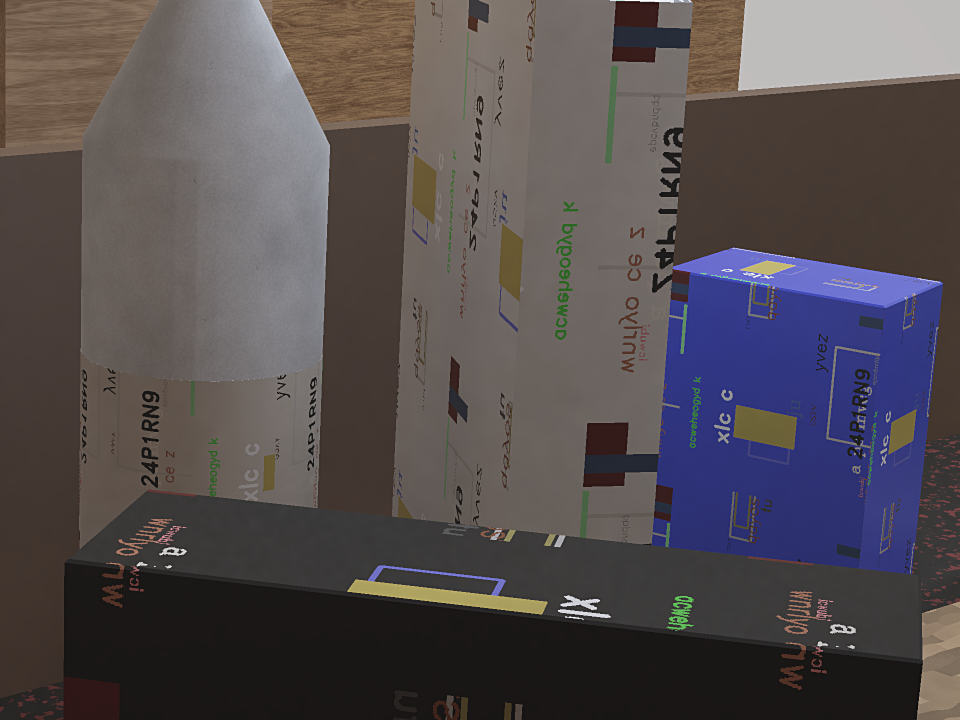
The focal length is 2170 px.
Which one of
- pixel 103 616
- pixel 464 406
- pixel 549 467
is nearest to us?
pixel 103 616

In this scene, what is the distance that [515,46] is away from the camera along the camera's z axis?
0.75m

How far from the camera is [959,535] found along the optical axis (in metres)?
1.13

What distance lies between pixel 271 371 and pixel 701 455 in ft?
0.71

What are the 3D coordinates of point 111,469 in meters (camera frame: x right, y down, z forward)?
(-0.131, 0.039, 0.773)

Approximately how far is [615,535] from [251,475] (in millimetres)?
131

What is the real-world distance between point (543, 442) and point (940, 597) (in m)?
0.35

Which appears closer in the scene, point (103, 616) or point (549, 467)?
point (103, 616)

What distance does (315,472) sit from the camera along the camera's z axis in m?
0.80

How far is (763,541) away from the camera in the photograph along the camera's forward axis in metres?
0.89

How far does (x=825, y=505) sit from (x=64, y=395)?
36.7 centimetres

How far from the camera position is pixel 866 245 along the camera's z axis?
1446 mm

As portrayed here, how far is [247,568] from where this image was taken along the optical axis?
0.53m

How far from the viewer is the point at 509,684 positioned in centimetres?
51.5

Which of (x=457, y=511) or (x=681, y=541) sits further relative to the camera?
(x=681, y=541)

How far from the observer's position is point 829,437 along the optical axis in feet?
2.85

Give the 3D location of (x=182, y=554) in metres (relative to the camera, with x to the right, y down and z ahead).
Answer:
(-0.074, 0.048, 0.537)

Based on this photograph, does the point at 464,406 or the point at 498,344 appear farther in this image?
the point at 464,406

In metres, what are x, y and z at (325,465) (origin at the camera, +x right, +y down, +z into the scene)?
(-0.082, 0.056, 1.146)

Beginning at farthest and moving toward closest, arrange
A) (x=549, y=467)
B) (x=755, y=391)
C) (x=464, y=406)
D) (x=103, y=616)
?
1. (x=755, y=391)
2. (x=464, y=406)
3. (x=549, y=467)
4. (x=103, y=616)

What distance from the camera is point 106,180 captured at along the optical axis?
2.461 ft

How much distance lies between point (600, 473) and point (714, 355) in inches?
5.49

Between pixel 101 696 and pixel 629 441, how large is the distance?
0.916 ft
